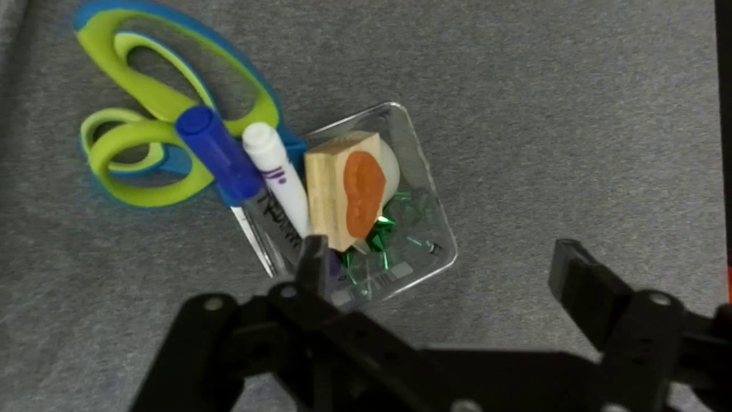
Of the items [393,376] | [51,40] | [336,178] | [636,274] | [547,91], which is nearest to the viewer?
[393,376]

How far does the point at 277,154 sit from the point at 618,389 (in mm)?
143

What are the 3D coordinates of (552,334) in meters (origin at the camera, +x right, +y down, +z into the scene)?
(0.162, 0.109, 0.363)

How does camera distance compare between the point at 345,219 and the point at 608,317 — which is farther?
the point at 345,219

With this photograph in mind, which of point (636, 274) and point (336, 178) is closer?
point (336, 178)

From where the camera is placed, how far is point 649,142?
14.71 inches

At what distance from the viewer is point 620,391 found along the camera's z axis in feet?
0.239

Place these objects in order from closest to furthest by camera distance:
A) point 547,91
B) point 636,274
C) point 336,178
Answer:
point 336,178
point 547,91
point 636,274

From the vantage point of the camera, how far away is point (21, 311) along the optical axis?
25.6 cm

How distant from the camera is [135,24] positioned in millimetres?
256

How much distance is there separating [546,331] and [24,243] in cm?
38.6

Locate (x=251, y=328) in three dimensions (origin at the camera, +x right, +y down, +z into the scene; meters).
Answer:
(-0.030, 0.031, 0.109)

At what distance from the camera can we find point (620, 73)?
35.9 cm

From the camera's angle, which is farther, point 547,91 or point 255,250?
point 547,91

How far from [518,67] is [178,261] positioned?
290 millimetres

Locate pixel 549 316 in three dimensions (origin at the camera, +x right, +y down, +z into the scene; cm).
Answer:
(15.8, 9.3, 36.0)

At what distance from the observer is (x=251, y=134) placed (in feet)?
0.553

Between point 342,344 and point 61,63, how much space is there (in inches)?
10.36

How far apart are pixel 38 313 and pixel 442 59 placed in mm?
317

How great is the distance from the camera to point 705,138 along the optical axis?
392 mm

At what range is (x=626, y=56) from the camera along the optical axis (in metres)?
0.360

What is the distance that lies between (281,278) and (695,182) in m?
0.388

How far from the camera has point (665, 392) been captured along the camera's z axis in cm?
7.4
